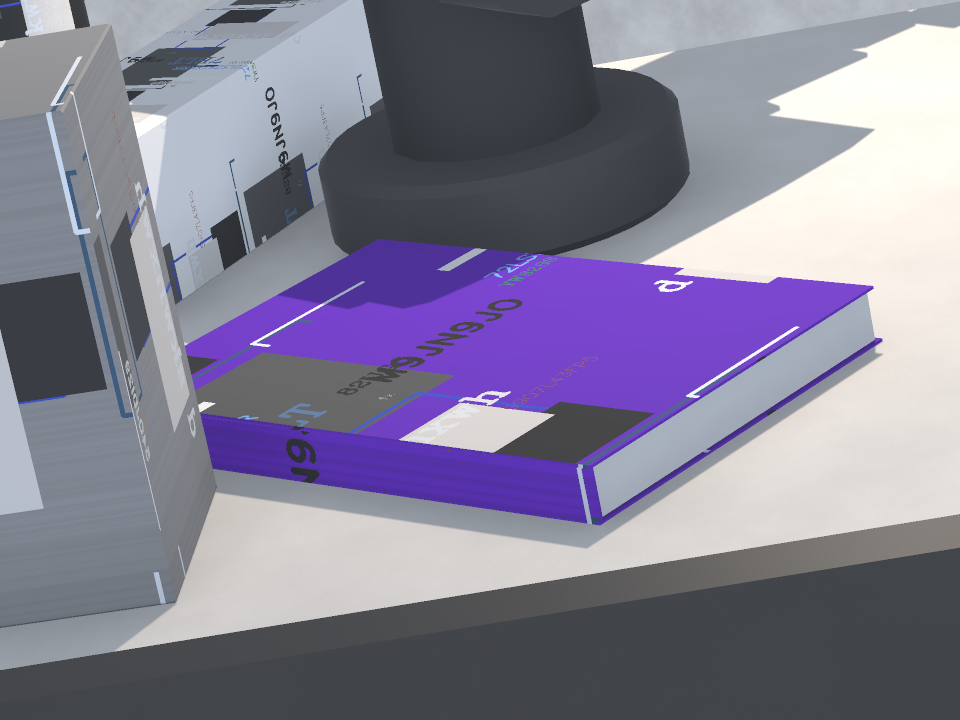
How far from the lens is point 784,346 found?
1.47 metres

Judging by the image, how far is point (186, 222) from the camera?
1.69m

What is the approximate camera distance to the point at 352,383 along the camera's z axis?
4.956 feet

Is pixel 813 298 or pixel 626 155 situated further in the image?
pixel 626 155

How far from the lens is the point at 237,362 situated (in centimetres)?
155.4

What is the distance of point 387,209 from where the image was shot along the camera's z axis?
166.4 cm

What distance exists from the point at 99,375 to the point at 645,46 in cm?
360.3

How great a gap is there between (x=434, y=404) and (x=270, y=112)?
297mm

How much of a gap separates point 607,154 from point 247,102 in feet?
0.52

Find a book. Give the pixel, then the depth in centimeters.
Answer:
[512,374], 148.9 centimeters

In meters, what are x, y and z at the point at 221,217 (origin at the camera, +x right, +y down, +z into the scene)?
(-0.101, -0.056, 1.714)

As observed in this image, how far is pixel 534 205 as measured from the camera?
165.0cm

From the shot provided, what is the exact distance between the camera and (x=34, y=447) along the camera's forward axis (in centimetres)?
139.4

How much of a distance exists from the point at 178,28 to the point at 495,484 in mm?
431

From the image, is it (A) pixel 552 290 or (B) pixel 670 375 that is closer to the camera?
(B) pixel 670 375

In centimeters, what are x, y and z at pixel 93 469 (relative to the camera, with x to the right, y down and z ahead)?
(-12.3, 3.5, 139.5)

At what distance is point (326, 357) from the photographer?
5.055 ft

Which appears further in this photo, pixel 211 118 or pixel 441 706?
pixel 211 118
